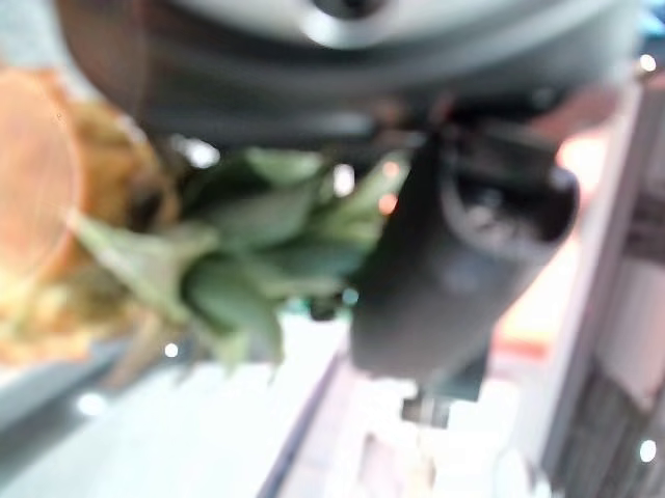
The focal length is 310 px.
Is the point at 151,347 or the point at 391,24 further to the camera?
the point at 151,347

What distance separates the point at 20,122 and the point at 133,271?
75mm

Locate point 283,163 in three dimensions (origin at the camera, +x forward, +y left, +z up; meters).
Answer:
(0.106, 0.022, 0.034)

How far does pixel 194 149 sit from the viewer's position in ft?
0.359

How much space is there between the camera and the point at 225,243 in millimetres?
109

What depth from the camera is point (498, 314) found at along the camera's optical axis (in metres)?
0.063

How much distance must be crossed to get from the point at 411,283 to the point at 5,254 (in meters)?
0.135

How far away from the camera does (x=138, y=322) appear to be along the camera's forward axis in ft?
0.340

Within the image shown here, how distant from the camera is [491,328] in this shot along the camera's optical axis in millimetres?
68

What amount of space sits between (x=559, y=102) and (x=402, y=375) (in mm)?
74

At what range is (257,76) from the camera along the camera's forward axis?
0.044 meters

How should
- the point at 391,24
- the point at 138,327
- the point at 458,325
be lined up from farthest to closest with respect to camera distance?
the point at 138,327 > the point at 458,325 > the point at 391,24

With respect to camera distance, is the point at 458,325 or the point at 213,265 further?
the point at 213,265

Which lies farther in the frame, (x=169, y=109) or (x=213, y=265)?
(x=213, y=265)

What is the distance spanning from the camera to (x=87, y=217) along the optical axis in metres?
0.103

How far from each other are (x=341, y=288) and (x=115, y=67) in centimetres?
8.4

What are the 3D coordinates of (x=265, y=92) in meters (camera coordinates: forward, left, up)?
(0.046, 0.012, 0.025)

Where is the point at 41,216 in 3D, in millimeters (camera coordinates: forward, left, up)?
(105, 103, 16)

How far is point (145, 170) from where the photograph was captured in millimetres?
109

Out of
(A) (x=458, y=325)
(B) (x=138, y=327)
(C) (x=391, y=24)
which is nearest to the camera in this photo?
(C) (x=391, y=24)

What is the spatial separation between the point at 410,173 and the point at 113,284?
0.344 ft

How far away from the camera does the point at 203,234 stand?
4.13 inches

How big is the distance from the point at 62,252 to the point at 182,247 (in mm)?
43
